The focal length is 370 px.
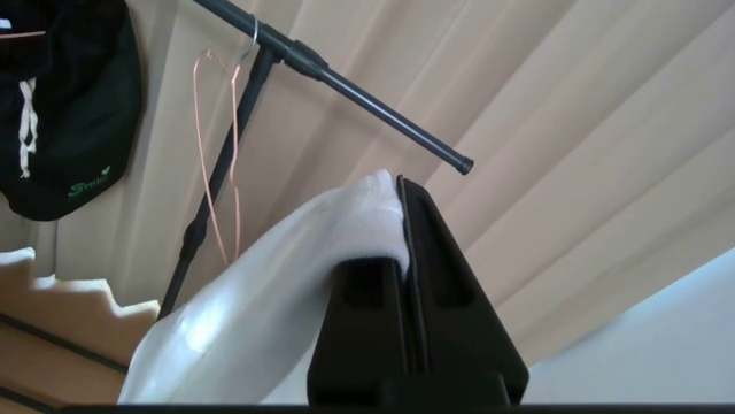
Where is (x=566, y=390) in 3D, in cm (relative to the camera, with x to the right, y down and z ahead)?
(54.4, 50.0, 99.0)

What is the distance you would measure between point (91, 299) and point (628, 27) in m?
1.654

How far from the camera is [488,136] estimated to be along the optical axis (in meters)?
0.750

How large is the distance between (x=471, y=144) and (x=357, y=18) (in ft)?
1.074

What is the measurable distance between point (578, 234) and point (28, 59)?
1069 mm

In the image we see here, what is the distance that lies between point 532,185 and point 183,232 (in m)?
0.935

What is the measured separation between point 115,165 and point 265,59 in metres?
0.513

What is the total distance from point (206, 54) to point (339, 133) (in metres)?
0.310

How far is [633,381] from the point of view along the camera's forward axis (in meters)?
0.853

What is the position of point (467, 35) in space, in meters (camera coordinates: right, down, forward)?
(0.184, -0.303, 0.662)

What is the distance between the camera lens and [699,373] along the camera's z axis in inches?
29.57

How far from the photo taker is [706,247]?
2.698 feet

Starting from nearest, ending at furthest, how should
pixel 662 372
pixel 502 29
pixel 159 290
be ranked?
pixel 502 29
pixel 662 372
pixel 159 290

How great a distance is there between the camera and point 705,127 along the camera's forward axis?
0.689 meters

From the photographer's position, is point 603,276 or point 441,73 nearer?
point 441,73

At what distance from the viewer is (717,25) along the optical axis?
0.610m

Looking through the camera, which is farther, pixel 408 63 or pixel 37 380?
pixel 37 380

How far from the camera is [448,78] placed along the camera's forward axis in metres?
0.706

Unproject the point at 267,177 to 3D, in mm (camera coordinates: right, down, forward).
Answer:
(-234, -66, 889)

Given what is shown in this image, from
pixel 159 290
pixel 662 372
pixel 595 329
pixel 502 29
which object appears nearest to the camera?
pixel 502 29

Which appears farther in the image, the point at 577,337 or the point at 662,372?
the point at 577,337

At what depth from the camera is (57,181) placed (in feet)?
2.221

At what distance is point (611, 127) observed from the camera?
711 millimetres
